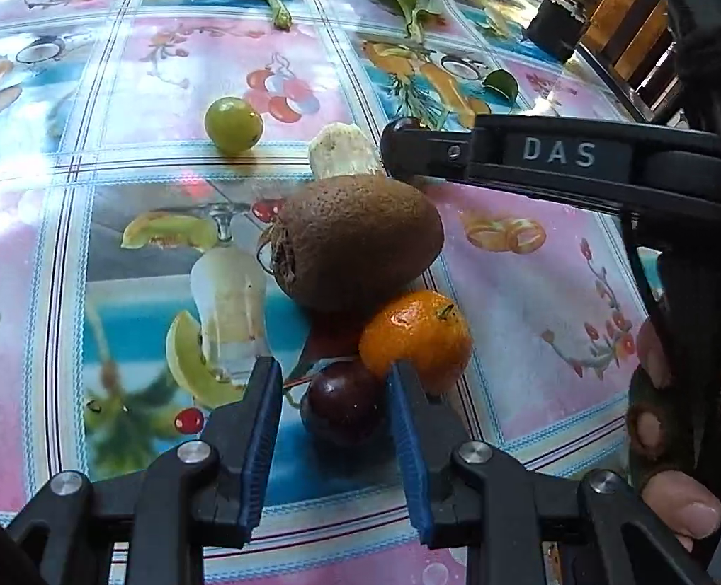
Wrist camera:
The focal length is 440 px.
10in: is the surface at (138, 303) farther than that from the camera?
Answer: nope
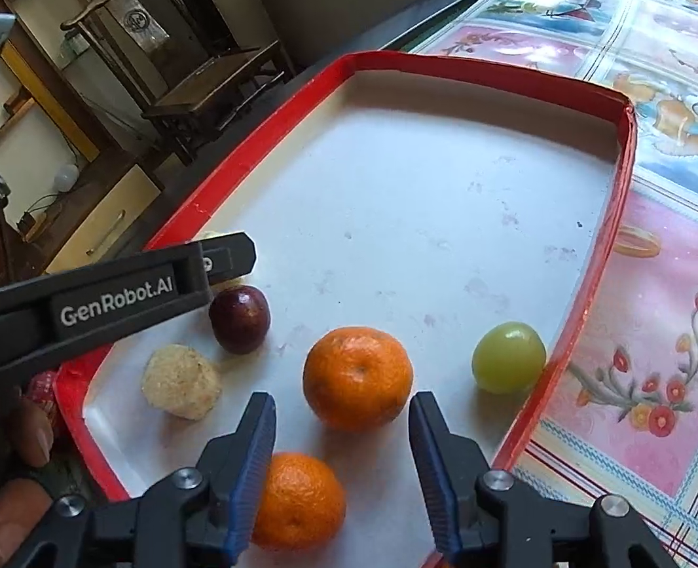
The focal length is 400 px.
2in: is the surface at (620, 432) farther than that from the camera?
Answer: yep
